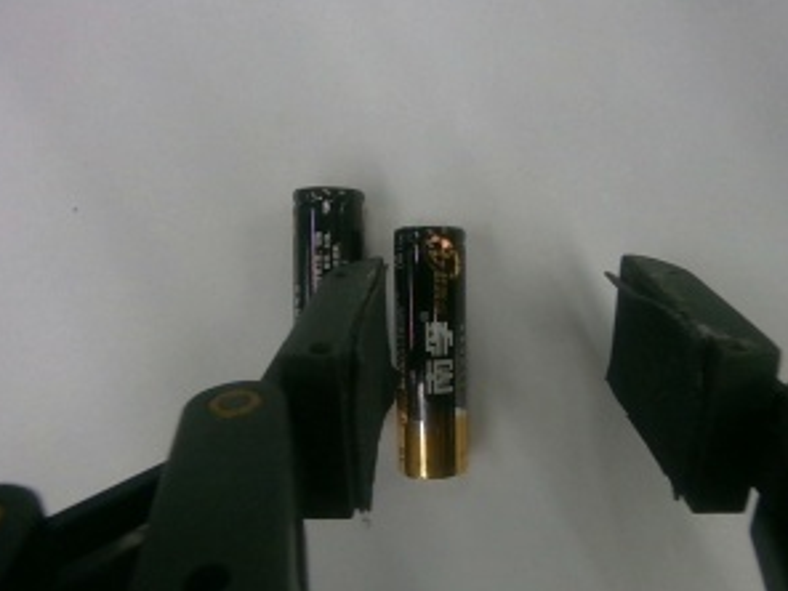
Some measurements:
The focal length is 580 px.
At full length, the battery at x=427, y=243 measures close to 0.05 metres.
